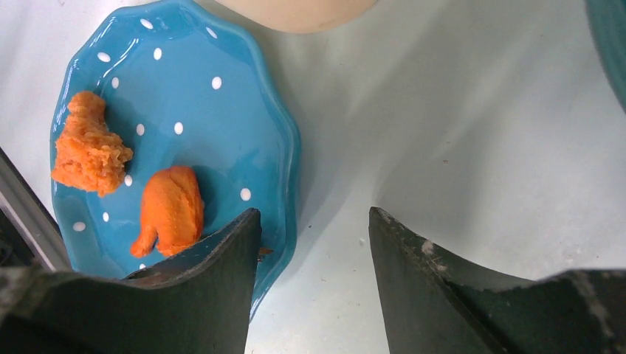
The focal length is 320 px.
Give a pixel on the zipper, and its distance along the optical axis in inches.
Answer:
I can't find the zipper in this picture.
